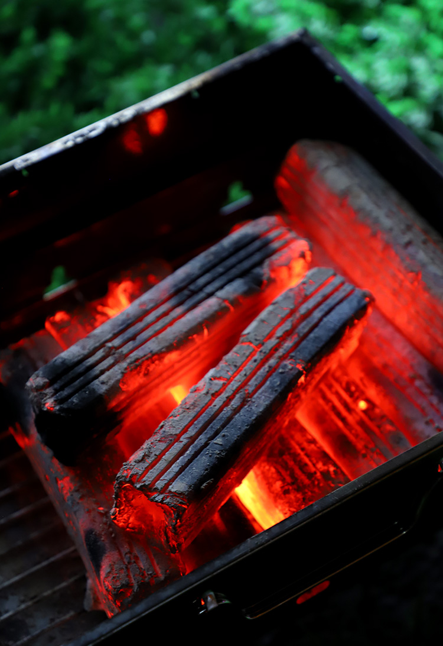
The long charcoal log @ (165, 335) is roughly 5.4 cm across.
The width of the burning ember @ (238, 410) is 4.5 cm.
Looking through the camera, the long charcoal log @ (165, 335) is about 46.4 cm away.
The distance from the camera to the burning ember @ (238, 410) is 43.4 cm.
